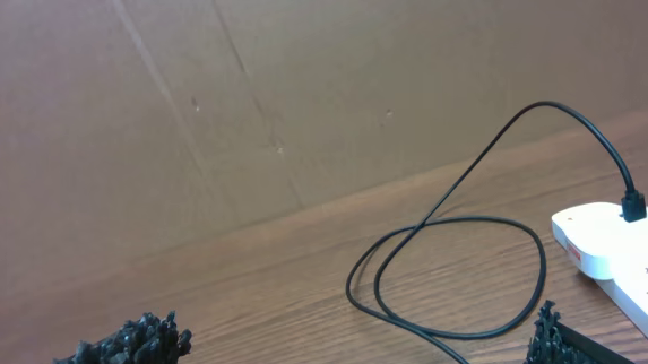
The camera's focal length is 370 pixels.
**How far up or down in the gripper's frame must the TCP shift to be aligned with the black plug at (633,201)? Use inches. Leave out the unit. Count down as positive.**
1.6

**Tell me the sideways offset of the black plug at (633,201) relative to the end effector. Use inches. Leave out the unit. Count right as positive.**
8.0

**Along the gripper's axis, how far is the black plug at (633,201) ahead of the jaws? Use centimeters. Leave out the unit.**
17.4

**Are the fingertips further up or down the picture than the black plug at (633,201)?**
down

